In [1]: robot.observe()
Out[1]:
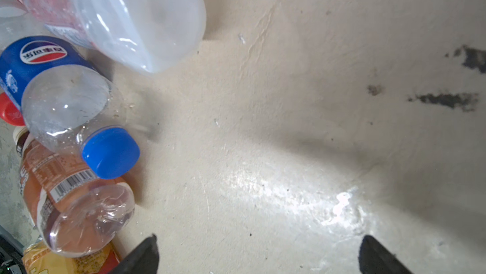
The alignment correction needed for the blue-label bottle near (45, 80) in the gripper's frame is 14 cm to the left and 5 cm up.
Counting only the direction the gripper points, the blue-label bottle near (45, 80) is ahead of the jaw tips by 8 cm.
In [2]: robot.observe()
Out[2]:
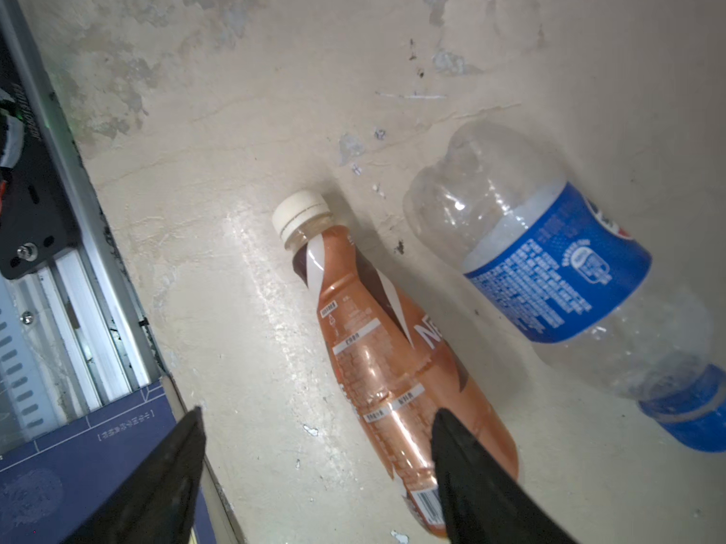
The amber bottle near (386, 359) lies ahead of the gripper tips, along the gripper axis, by 4 cm.
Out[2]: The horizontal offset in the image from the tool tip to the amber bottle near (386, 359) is 3 cm to the right.
